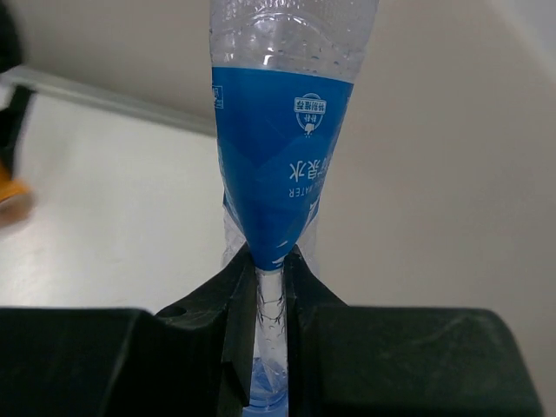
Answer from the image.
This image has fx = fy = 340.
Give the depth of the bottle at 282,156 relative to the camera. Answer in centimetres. 10.8 centimetres
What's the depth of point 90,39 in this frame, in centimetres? 61.7 centimetres
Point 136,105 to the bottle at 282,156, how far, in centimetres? 69.5 centimetres
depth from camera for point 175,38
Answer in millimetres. 651 millimetres
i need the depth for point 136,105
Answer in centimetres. 70.1 centimetres
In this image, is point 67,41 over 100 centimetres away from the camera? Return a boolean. false
